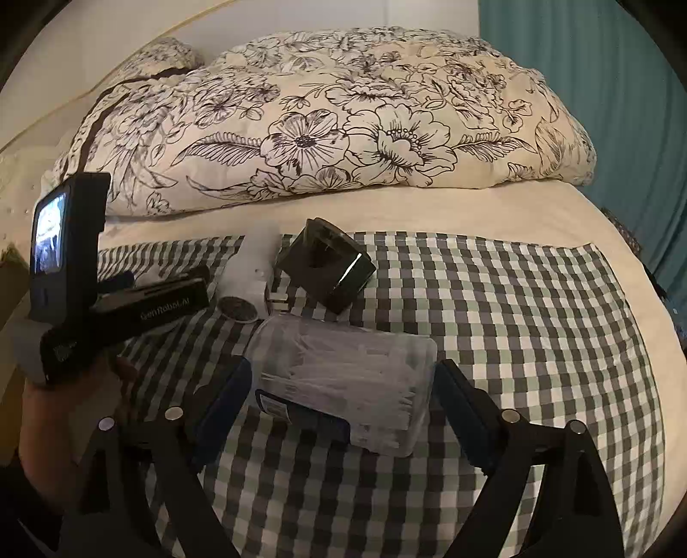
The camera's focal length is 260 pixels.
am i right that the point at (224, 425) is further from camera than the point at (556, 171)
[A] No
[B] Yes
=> [A]
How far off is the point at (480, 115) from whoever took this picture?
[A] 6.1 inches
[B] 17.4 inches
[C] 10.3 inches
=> [C]
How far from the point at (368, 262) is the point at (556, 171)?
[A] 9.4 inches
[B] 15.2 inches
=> [B]
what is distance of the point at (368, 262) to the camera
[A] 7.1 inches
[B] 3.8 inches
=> [A]
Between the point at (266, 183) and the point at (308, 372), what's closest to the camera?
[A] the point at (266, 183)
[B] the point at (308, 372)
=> [B]
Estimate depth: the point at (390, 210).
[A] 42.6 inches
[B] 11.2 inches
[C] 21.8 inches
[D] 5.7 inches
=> [B]
